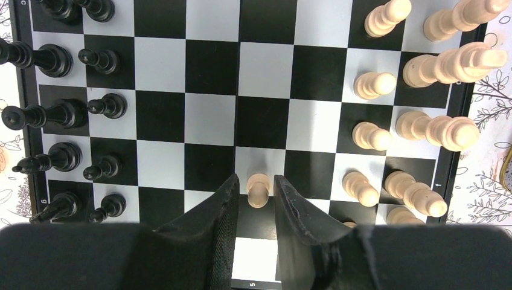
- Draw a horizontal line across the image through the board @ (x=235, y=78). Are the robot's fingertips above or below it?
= below
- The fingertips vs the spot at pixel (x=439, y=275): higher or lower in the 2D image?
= higher
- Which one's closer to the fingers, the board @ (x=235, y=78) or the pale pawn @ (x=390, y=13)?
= board
